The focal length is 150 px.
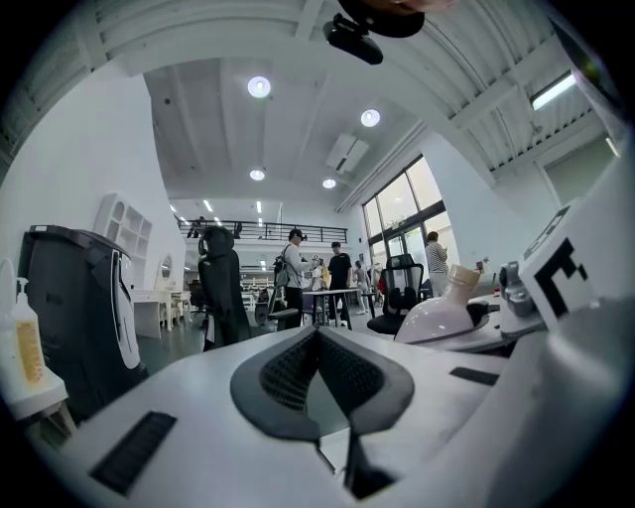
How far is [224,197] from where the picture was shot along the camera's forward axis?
5.660 m

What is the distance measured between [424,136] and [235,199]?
755.8 cm

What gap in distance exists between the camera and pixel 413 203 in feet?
14.026

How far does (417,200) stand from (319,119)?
159.88 inches

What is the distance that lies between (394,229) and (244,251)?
5798 mm

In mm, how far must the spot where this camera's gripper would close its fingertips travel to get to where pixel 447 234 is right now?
4721

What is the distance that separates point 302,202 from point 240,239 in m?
3.338

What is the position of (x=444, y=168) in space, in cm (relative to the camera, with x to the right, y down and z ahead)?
(331.4, -222.2, 286.3)

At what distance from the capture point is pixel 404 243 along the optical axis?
4628 millimetres

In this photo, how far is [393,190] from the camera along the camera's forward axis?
201.80 inches

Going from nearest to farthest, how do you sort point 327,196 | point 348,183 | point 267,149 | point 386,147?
point 386,147 < point 267,149 < point 348,183 < point 327,196

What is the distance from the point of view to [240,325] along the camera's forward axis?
71.1cm

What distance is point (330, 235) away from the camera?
7.290 meters

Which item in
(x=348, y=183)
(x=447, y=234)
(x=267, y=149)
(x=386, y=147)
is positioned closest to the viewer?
(x=447, y=234)

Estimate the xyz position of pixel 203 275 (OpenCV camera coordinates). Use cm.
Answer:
(-74.3, 14.3, 84.1)

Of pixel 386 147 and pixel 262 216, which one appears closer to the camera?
pixel 386 147

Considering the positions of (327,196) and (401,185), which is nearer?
(401,185)

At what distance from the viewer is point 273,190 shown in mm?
6430

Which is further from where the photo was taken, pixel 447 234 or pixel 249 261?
pixel 249 261

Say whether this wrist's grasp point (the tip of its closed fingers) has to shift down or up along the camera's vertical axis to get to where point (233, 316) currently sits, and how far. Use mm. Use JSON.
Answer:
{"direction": "down", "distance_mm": 288}

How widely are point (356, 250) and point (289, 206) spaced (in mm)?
3737

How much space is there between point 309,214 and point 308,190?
4.079ft

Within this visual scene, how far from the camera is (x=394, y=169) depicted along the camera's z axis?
15.438 ft

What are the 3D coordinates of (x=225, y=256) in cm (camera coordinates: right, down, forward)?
(-47.7, 1.5, 71.0)

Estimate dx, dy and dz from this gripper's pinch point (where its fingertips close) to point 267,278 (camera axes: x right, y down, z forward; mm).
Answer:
(-2125, 1001, 6030)

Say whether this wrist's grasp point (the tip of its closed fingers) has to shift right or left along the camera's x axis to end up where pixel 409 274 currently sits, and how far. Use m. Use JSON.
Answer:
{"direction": "right", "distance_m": 1.053}

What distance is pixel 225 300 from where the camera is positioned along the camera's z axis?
73.6 centimetres
